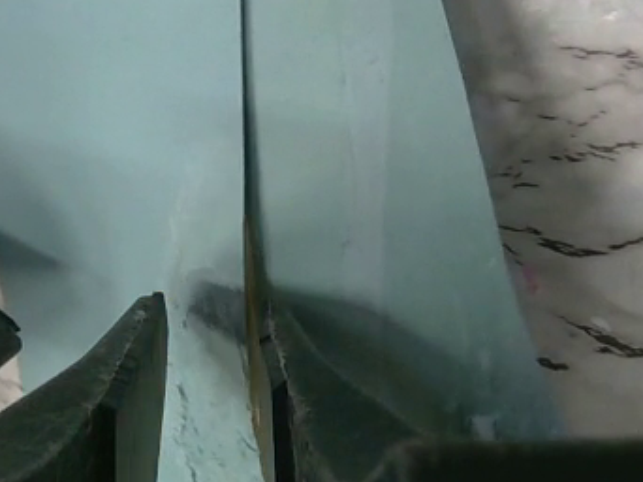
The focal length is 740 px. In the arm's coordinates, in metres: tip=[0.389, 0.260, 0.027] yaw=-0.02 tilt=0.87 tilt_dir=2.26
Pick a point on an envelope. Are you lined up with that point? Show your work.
Envelope: at (205, 31)
Where the gripper would land if lowered straight down: (235, 304)
Gap right in the image ≈ -0.005 m
Gap up in the image ≈ 0.056 m
Image right, in the arm's axes = (cos(yaw), sin(yaw)) = (cos(-0.02), sin(-0.02)) = (1.000, -0.020)
Image up, in the arm's axes = (-sin(yaw), cos(yaw)) = (0.020, 1.000)
Move = gap right × image right + gap up × image up = -0.005 × (1.000, -0.020) + 0.056 × (0.020, 1.000) = (-0.004, 0.056) m
Target = tip + move = (0.389, 0.260) + (-0.004, 0.056) = (0.385, 0.316) m
Length of the move = √((-0.004)² + 0.056²) = 0.056 m
Lined up (within 0.02 m)? 0.056 ≥ 0.02, so no
